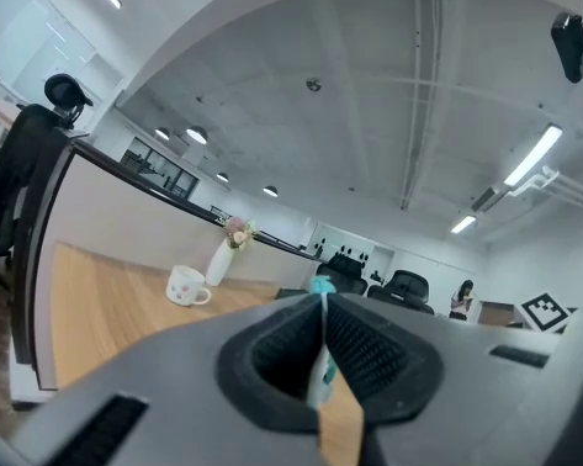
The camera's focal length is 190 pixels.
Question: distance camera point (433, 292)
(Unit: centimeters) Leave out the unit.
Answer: 386

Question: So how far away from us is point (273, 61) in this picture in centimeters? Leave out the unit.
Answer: 239

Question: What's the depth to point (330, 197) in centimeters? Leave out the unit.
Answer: 532

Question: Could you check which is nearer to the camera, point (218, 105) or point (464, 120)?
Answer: point (464, 120)

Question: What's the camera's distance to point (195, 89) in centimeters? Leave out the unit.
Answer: 367

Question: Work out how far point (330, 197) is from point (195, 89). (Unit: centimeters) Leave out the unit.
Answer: 474

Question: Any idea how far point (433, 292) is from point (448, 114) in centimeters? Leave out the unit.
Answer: 413

